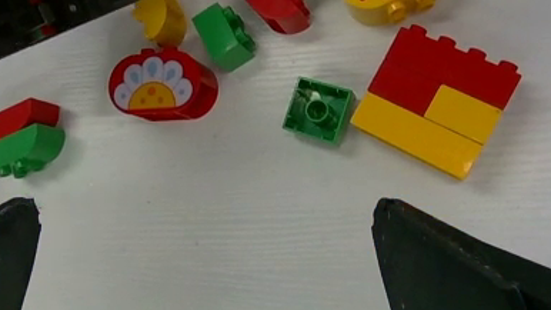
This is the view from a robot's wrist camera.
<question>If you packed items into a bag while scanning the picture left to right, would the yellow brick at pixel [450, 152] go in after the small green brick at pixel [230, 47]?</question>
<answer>yes</answer>
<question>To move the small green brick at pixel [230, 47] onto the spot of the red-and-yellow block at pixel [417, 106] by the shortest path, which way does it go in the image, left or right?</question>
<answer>right</answer>
